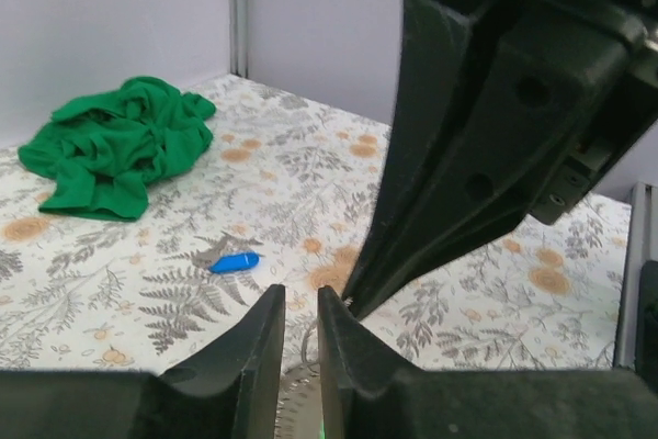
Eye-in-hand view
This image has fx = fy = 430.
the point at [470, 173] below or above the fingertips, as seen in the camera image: above
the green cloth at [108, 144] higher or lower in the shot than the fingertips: higher
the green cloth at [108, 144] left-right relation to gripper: left
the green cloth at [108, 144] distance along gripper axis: 11.9 in
